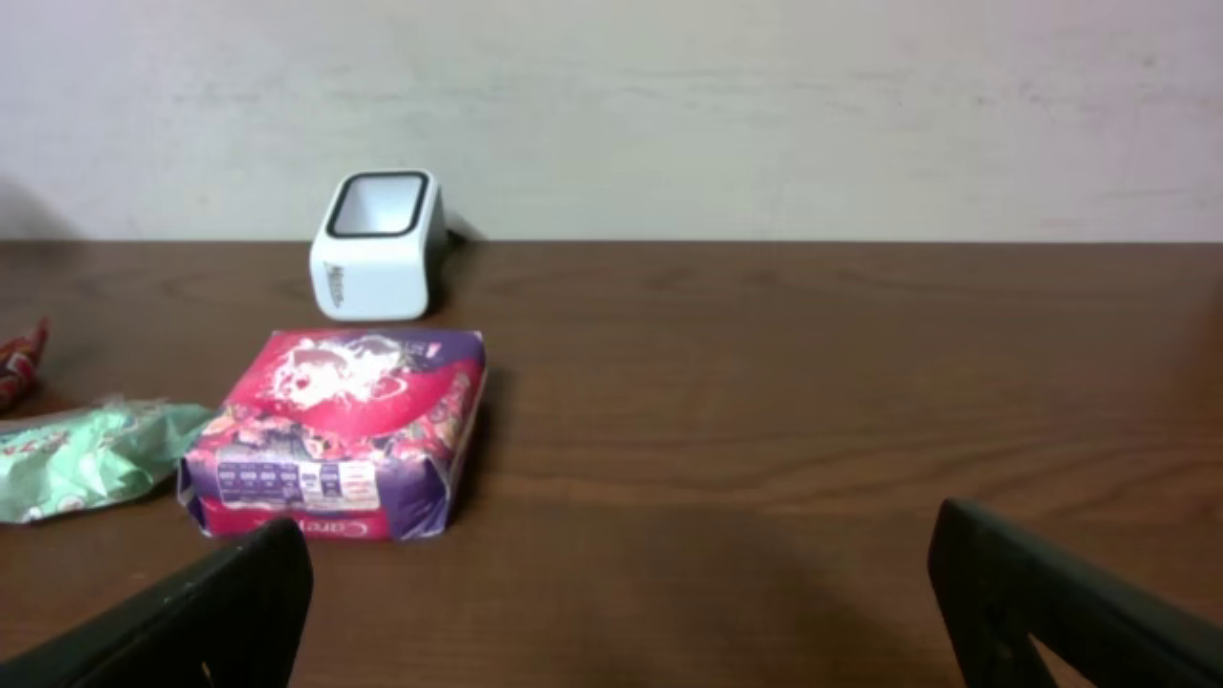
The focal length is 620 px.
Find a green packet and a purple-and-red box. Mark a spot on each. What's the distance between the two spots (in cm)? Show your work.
Green packet: pixel (86, 457), depth ≈ 30.5 cm
Purple-and-red box: pixel (329, 448), depth ≈ 28.0 cm
Gap in the image plane ≈ 13.3 cm
Depth gap = 30.5 - 28.0 = 2.5 cm
Straight-line distance = √(gap in the image plane² + depth gap²) = √(13.3² + 2.5²) = 13.5 cm
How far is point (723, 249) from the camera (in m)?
0.58
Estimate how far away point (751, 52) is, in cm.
50.7
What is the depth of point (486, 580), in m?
0.28
